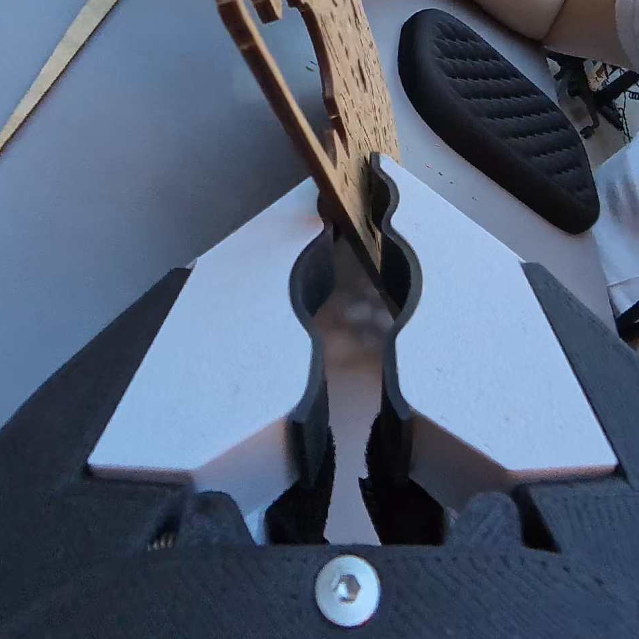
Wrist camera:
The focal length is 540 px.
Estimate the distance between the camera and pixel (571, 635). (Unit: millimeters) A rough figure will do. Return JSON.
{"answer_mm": 52}

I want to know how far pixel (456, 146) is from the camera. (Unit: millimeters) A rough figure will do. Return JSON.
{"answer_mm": 300}

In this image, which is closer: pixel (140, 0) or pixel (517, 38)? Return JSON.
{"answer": "pixel (140, 0)"}

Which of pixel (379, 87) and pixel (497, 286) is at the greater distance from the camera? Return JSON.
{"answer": "pixel (379, 87)"}

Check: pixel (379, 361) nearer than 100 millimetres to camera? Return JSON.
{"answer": false}

